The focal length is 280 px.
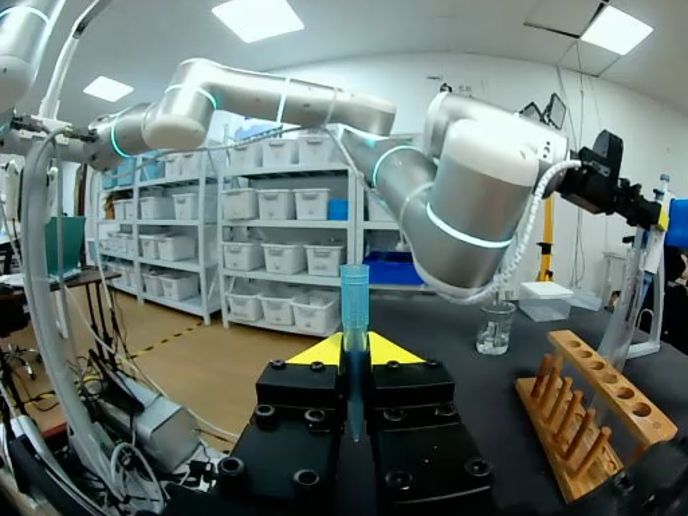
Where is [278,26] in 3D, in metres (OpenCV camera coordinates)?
(-0.583, -1.904, 1.722)

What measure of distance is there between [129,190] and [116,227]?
2.135ft

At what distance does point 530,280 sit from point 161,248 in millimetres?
3580

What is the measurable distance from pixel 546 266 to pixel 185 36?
3.56 meters

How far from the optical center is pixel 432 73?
2.12 m

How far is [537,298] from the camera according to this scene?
0.53m

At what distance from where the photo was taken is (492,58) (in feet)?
6.37

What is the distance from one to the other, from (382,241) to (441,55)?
1.91 m

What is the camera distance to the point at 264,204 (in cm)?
214.5

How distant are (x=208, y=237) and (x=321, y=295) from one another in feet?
4.06

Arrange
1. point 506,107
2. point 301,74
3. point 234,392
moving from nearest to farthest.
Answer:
point 234,392 → point 506,107 → point 301,74

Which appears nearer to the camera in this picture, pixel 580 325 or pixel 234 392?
pixel 580 325

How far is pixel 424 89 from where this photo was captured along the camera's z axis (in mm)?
2171

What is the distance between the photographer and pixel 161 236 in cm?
258.7

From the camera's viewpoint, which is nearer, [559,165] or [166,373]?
[559,165]

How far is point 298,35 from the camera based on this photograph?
194.2cm

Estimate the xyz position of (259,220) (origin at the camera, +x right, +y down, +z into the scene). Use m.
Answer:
(-0.662, -0.285, 2.133)

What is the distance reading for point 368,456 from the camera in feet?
0.75

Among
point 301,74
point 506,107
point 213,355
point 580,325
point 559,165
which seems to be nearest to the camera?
point 559,165

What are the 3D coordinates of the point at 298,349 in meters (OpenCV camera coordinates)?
(-0.349, 0.696, 2.062)

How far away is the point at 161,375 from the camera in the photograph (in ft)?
4.72

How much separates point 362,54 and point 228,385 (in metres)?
3.01

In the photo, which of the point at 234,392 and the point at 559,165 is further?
the point at 234,392
